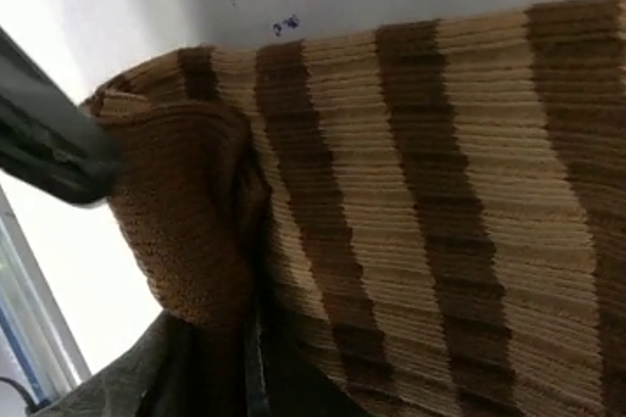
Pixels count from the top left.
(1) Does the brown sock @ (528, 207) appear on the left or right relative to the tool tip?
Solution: right
